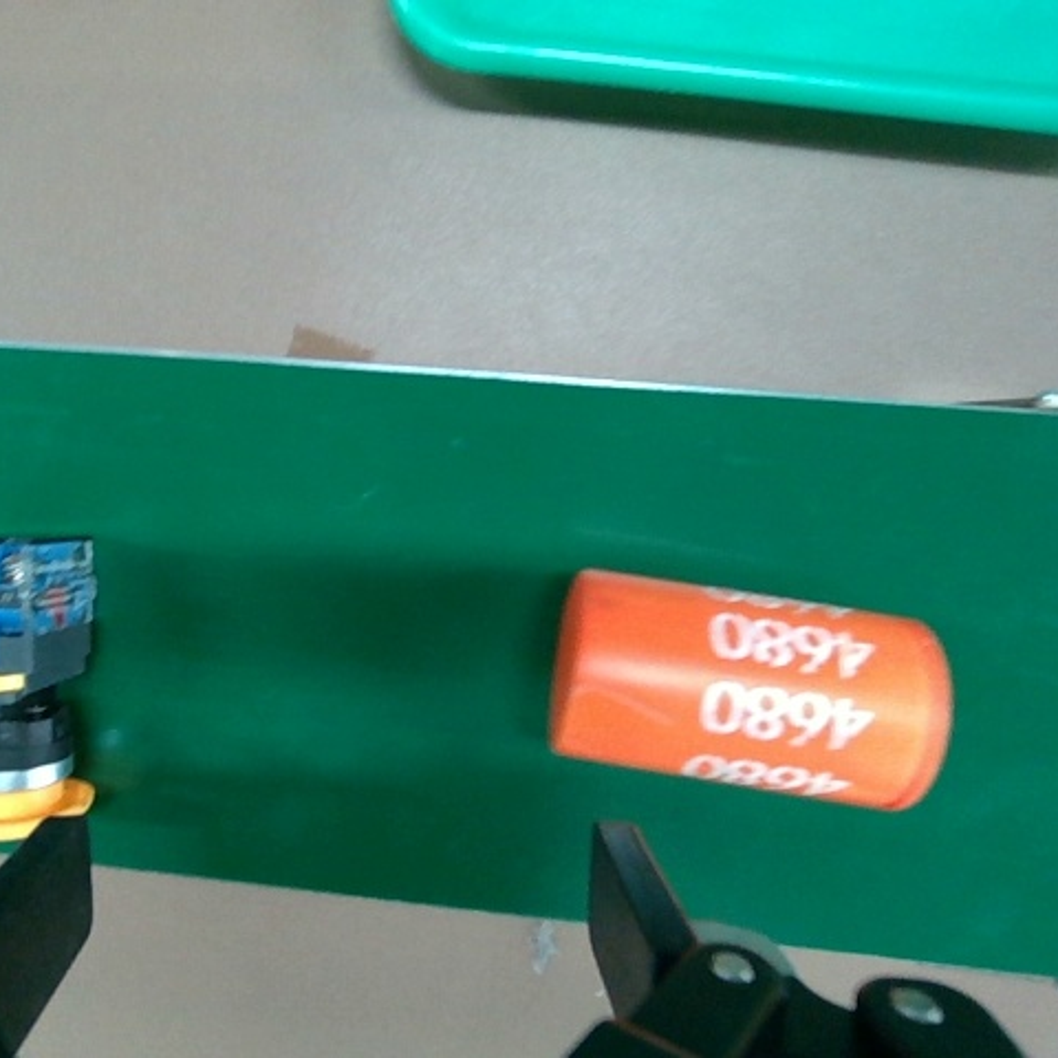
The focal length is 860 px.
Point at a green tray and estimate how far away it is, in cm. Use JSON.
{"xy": [342, 549], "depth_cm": 23.0}
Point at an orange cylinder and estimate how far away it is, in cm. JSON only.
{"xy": [763, 693], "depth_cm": 18.0}
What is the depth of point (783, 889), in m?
0.229
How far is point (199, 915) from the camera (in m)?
0.326
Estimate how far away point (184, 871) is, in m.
0.246
